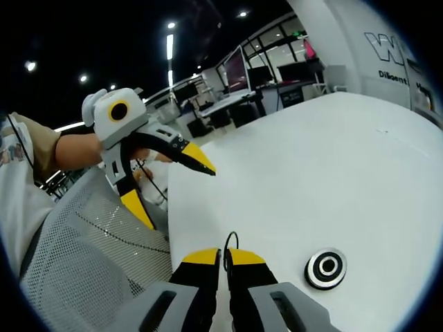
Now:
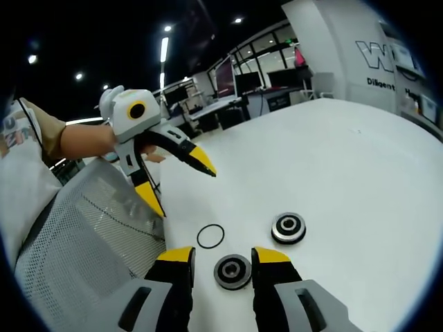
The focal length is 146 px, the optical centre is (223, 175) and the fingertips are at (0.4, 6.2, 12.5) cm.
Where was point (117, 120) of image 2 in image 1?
[99, 124]
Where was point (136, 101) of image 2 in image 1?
[116, 101]
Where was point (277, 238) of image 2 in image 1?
[313, 284]
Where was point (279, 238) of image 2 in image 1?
[316, 285]
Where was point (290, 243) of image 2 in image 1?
[327, 289]
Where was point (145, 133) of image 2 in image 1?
[132, 135]
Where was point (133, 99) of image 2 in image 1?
[114, 100]
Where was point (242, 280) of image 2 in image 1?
out of view
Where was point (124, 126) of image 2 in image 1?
[107, 130]
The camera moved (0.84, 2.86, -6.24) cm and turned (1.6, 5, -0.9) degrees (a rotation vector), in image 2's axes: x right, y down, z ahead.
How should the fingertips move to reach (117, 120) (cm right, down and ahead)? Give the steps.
Match in image 1: (99, 124)
Lens distortion: too large to triangulate
Depth by eye ≈ 14.3 cm
Right of the camera ≈ -13.7 cm
Down from the camera ≈ -7.1 cm
From the fingertips = (right, down, depth) − fingertips = (-13.7, -7.1, 14.3) − (0.4, 6.2, 12.5) = (-14.1, -13.3, 1.8) cm
If I closed now, would that point be between the fingertips? no
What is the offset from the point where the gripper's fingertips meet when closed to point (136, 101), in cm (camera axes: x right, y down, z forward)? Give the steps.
Match in image 1: (116, 101)
Lens distortion: too large to triangulate
Depth by eye ≈ 14.8 cm
Right of the camera ≈ -11.4 cm
Down from the camera ≈ -9.7 cm
From the fingertips = (right, down, depth) − fingertips = (-11.4, -9.7, 14.8) − (0.4, 6.2, 12.5) = (-11.8, -15.9, 2.3) cm
If I closed now, would that point be between the fingertips? no
